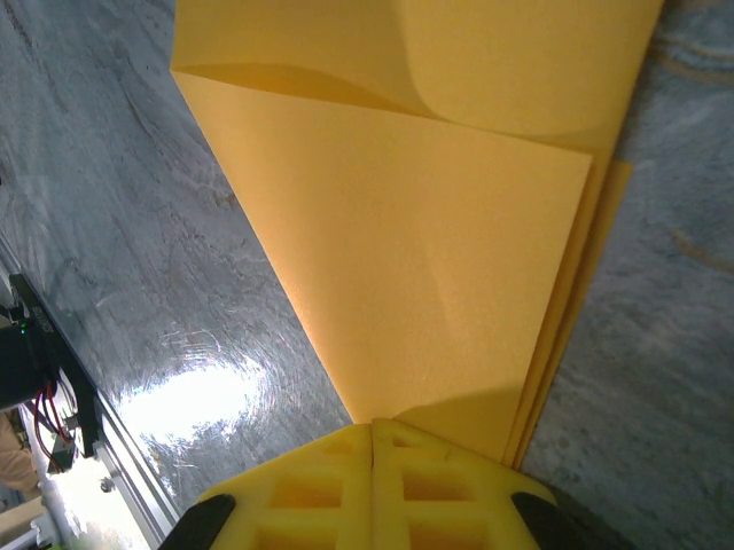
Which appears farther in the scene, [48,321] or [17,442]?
[17,442]

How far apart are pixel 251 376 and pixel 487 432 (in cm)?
7.9

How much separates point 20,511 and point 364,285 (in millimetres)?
862

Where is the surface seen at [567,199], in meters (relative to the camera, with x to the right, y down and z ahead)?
(0.025, -0.010, 0.056)

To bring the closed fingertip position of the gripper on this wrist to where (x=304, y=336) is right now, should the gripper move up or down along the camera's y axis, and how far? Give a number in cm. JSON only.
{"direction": "up", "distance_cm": 2.1}

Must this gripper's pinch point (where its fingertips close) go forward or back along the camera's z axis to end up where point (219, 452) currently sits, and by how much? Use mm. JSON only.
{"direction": "forward", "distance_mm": 68}

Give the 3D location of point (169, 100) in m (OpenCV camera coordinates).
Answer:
(-0.059, -0.052, 0.132)

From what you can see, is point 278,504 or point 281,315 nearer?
point 278,504

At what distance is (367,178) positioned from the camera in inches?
3.12

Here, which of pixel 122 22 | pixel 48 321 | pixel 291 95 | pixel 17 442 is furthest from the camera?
pixel 17 442

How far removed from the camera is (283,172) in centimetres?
9.7

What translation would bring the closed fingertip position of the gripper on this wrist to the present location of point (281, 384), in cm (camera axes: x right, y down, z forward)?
(-2.4, -0.6, 2.7)

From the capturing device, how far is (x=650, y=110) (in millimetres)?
50

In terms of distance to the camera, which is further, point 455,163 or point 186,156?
point 186,156

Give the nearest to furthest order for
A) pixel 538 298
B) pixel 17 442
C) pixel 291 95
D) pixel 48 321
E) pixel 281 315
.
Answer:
pixel 538 298 < pixel 291 95 < pixel 281 315 < pixel 48 321 < pixel 17 442

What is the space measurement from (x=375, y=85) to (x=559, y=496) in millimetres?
72

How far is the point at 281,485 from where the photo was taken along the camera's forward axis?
7.0 centimetres

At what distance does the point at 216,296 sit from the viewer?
13.6cm

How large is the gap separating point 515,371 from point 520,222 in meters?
0.02

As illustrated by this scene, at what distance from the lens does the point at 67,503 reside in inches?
20.56

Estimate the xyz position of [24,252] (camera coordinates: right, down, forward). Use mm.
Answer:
(-295, -20, 380)

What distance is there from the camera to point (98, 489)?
0.35 meters

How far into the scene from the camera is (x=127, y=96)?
6.00 inches

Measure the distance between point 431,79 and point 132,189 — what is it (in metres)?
0.14

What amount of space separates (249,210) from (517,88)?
0.240 ft

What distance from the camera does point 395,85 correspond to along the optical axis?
0.07m

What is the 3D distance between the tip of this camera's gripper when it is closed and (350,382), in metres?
0.01
